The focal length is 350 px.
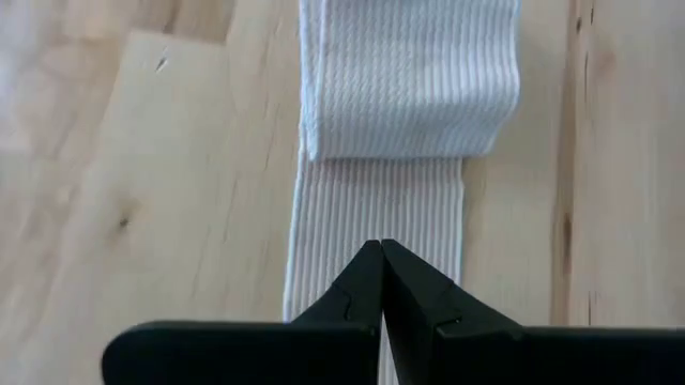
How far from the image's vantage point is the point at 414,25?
13.3cm

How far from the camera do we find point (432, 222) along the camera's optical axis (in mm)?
158

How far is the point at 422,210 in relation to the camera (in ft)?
0.519

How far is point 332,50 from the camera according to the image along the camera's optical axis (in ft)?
0.426

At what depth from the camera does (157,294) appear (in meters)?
0.141

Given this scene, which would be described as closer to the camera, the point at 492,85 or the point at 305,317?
the point at 305,317

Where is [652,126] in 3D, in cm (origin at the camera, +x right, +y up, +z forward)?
(16.0, 3.6, 17.8)

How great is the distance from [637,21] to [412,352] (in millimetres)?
228

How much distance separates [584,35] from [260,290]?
211mm

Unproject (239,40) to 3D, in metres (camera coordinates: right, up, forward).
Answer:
(-0.051, 0.074, 0.165)

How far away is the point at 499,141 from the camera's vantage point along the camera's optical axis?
0.168 meters

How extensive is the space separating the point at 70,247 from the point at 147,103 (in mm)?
69

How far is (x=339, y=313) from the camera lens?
0.061 m

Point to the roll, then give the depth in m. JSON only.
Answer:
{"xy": [412, 75], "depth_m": 0.133}

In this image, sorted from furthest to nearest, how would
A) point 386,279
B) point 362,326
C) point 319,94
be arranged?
point 319,94 → point 386,279 → point 362,326

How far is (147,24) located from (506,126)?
0.591 feet

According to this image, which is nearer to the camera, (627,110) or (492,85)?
(492,85)

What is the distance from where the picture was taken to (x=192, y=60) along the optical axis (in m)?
0.161
